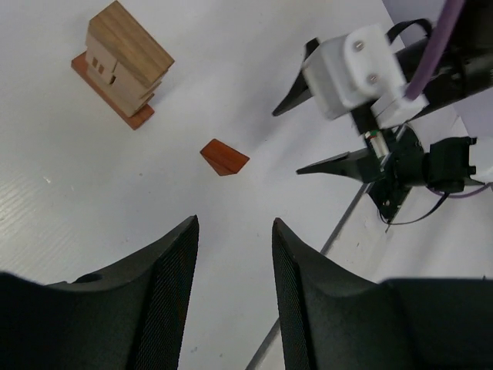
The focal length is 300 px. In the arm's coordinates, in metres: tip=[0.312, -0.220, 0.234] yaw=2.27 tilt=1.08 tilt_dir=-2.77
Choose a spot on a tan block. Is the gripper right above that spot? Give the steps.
Tan block: at (96, 49)
Going straight down, the gripper lands at: (140, 219)
Offset right in the image ≈ -0.060 m
Offset up in the image ≈ 0.140 m
Image right, in the arm's axes = (cos(yaw), sin(yaw)) = (cos(2.27), sin(2.27)) = (-0.644, 0.765)
Image up, in the arm's axes = (-sin(yaw), cos(yaw)) = (-0.765, -0.644)
Move = offset right × image right + offset up × image up = -0.060 × (-0.644, 0.765) + 0.140 × (-0.765, -0.644) = (-0.068, -0.136) m
New position = tip + move = (0.312, -0.220) + (-0.068, -0.136) = (0.244, -0.356) m
Length of the move = √((-0.068)² + (-0.136)²) = 0.152 m
Lined up (within 0.02 m)? 0.152 ≥ 0.02, so no
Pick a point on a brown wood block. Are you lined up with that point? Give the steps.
Brown wood block: at (226, 161)
Going straight down, the gripper lands at: (140, 219)
Offset right in the image ≈ 0.095 m
Offset up in the image ≈ 0.072 m
Image right, in the arm's axes = (cos(yaw), sin(yaw)) = (cos(2.27), sin(2.27)) = (-0.644, 0.765)
Image up, in the arm's axes = (-sin(yaw), cos(yaw)) = (-0.765, -0.644)
Move = offset right × image right + offset up × image up = 0.095 × (-0.644, 0.765) + 0.072 × (-0.765, -0.644) = (-0.116, 0.026) m
New position = tip + move = (0.312, -0.220) + (-0.116, 0.026) = (0.196, -0.194) m
Length of the move = √((-0.116)² + 0.026²) = 0.119 m
Lined up (within 0.02 m)? 0.119 ≥ 0.02, so no
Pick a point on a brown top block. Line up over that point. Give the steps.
Brown top block: at (113, 27)
Going straight down, the gripper lands at: (140, 219)
Offset right in the image ≈ -0.051 m
Offset up in the image ≈ 0.144 m
Image right, in the arm's axes = (cos(yaw), sin(yaw)) = (cos(2.27), sin(2.27)) = (-0.644, 0.765)
Image up, in the arm's axes = (-sin(yaw), cos(yaw)) = (-0.765, -0.644)
Move = offset right × image right + offset up × image up = -0.051 × (-0.644, 0.765) + 0.144 × (-0.765, -0.644) = (-0.077, -0.132) m
New position = tip + move = (0.312, -0.220) + (-0.077, -0.132) = (0.235, -0.352) m
Length of the move = √((-0.077)² + (-0.132)²) = 0.153 m
Lined up before the move (within 0.02 m)? 0.153 ≥ 0.02, so no
